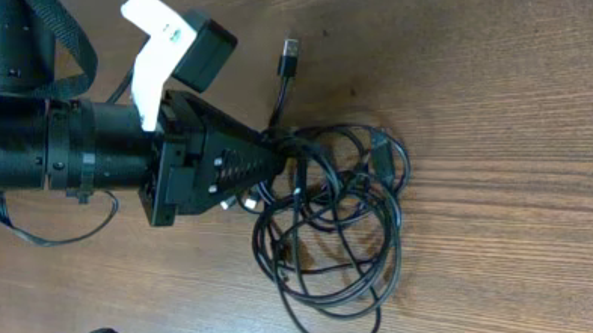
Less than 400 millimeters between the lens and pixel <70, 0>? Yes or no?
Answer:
No.
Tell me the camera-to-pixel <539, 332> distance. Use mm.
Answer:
265 millimeters.
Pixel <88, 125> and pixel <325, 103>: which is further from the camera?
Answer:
Pixel <325, 103>.
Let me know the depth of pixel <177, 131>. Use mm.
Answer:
300 millimeters.
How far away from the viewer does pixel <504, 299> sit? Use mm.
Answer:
280 millimeters.
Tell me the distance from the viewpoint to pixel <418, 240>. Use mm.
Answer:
320 millimeters.
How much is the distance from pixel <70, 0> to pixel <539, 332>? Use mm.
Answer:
651 millimeters.
